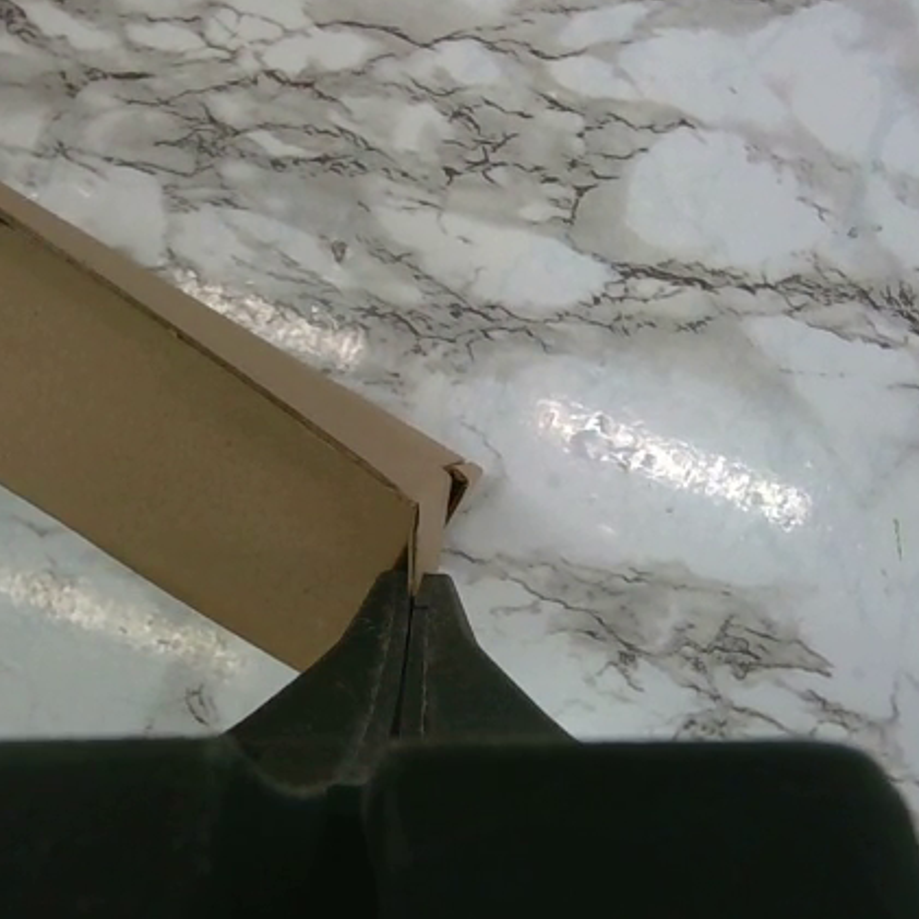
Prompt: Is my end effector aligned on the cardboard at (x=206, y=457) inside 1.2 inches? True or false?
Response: false

